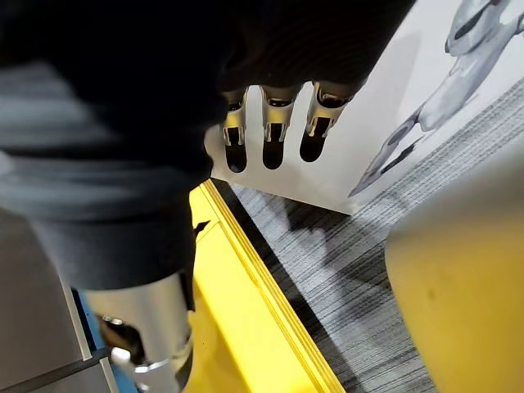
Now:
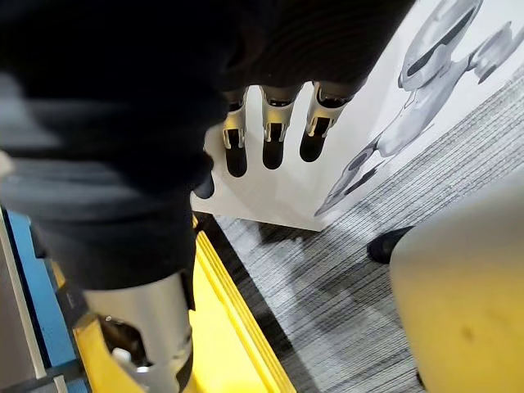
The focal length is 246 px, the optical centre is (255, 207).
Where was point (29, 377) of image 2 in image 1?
[78, 359]
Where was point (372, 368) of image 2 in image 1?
[409, 351]
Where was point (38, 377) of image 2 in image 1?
[84, 359]
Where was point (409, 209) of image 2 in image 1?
hidden
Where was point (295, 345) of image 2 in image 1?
[327, 329]
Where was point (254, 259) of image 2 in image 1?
[283, 246]
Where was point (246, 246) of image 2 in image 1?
[274, 232]
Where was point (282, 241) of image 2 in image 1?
[311, 227]
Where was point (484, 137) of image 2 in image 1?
out of view
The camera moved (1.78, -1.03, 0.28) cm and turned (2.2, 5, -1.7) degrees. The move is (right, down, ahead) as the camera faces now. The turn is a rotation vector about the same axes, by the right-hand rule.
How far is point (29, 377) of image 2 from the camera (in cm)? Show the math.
In image 1: (78, 359)
Lens distortion: too large to triangulate
Depth ≈ 70.5 cm
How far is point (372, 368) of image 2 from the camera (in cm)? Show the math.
In image 1: (409, 351)
Lens distortion: small
Without the rotation = (409, 351) rotated by (-2.2, -5, 1.7) degrees = (379, 361)
Disparity in x = 379 − 372 = 7 px, too small to triangulate
Depth ≈ 50.4 cm
